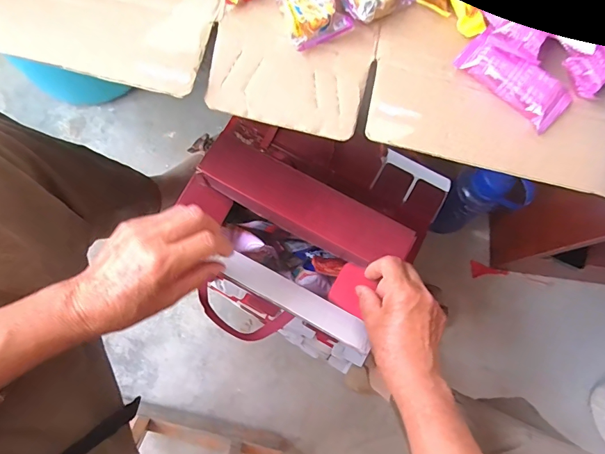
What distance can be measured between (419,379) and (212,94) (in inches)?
12.14

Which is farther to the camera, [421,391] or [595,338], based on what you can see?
[595,338]

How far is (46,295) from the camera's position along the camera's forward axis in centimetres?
30.5

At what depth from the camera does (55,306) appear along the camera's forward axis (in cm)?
29.8

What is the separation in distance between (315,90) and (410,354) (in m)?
0.251

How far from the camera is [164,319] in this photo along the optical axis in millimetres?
706

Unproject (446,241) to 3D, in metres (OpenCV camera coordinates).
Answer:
(0.290, 0.031, 0.833)

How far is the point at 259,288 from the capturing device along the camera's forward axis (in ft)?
1.257

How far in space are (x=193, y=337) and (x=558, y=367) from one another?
2.279 ft

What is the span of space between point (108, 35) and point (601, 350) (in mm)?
978

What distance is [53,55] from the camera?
0.327 metres

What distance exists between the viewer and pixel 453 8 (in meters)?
0.369

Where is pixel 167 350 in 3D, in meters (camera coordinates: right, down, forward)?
(-0.245, 0.224, 0.703)

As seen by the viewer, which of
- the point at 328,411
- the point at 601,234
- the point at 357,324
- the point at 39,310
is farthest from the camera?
the point at 328,411

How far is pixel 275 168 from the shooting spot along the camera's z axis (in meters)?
0.471

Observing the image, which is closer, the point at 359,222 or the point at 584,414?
the point at 359,222

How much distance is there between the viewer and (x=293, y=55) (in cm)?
35.3

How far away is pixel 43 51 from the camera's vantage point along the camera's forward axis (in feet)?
1.069

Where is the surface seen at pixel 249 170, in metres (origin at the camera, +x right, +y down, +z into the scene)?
(-0.064, -0.066, 0.470)

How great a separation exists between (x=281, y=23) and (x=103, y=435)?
16.02 inches

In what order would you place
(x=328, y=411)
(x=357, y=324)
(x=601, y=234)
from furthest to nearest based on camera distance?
(x=328, y=411)
(x=601, y=234)
(x=357, y=324)

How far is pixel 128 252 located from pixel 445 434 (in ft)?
0.946

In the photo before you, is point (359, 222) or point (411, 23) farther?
point (359, 222)
